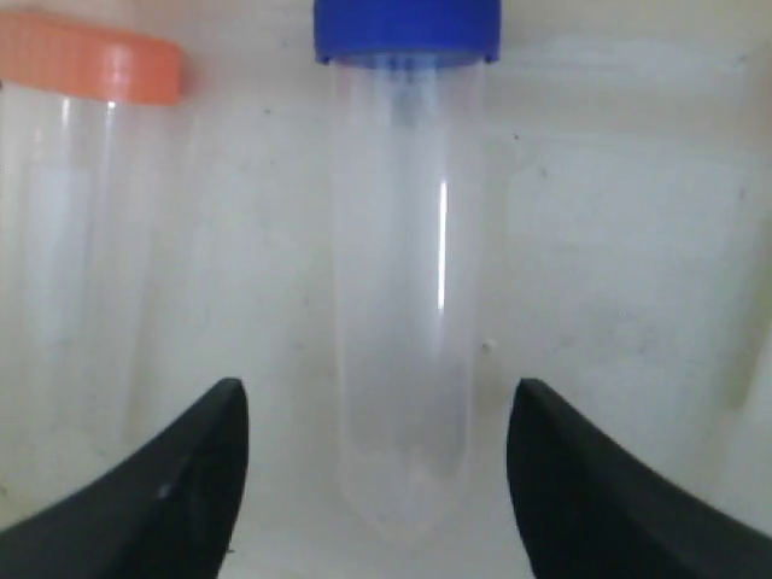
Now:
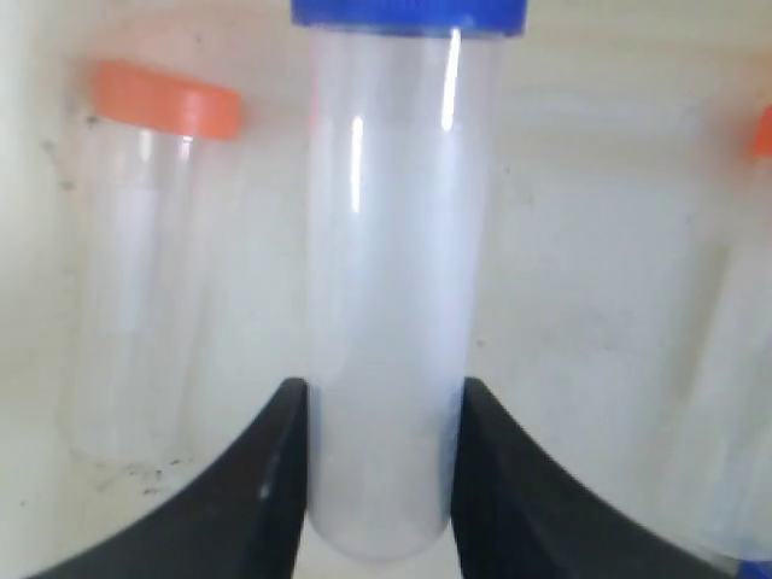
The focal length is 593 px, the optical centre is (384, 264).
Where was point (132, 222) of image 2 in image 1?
[54, 207]
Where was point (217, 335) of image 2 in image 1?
[165, 342]
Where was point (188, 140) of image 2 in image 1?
[114, 106]
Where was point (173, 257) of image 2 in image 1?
[106, 249]
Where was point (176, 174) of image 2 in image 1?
[105, 147]
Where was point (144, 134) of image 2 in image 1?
[64, 100]
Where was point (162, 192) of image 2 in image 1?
[89, 170]
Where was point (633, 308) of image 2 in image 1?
[668, 305]
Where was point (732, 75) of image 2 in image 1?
out of view
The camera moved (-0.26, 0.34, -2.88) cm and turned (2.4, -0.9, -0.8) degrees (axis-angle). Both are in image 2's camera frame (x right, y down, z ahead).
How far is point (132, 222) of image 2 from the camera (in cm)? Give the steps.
Same point in image 1: (54, 207)
Lens distortion: small
Corrected for the turn = (54, 207) rotated by (-2.4, 0.9, 0.8) degrees = (68, 228)
Parallax in x = 68 - 132 = -64 px
Pixels from centre = 68 - 384 = -316 px
Depth = (focal length * move right - pixels from centre * move ahead) / parallax = (593 * (-0.26) - (-316) * (-2.88)) / (-64) = (-154.18 - 910.08) / (-64) = -1064.26 / (-64) = 16.6 cm
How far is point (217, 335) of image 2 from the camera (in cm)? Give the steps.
Same point in image 1: (165, 342)
Lens distortion: small
Corrected for the turn = (165, 342) rotated by (-2.4, 0.9, 0.8) degrees = (173, 364)
Parallax in x = 173 - 217 = -44 px
Pixels from centre = 173 - 384 = -211 px
Depth = (focal length * move right - pixels from centre * move ahead) / parallax = (593 * (-0.26) - (-211) * (-2.88)) / (-44) = (-154.18 - 607.68) / (-44) = -761.86 / (-44) = 17.3 cm
